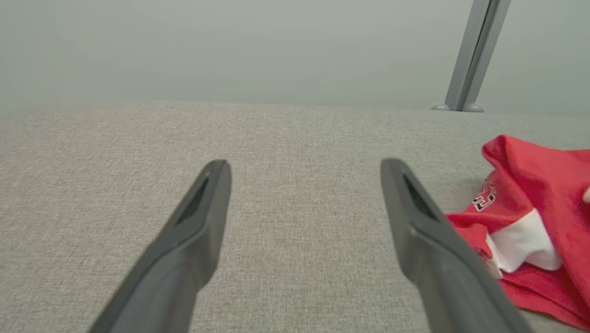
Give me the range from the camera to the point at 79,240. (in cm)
24
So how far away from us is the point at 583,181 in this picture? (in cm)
23
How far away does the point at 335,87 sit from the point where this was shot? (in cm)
73
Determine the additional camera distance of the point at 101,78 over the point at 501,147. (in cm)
49
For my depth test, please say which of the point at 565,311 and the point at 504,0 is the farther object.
point at 504,0
